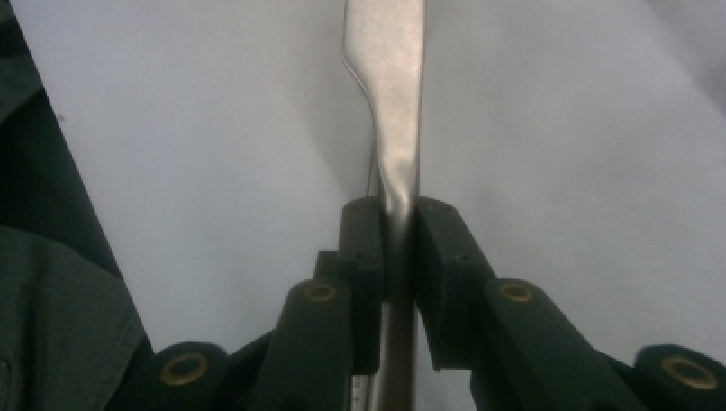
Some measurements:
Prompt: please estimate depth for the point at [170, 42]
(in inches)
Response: It's 6.5 in away.

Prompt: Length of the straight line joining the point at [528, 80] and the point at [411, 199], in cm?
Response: Just about 9.3 cm.

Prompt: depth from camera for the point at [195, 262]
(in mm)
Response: Close to 149 mm.

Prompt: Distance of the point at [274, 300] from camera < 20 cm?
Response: Yep

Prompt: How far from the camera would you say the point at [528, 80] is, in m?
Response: Approximately 0.150 m.

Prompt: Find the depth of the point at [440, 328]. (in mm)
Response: It's about 73 mm away.

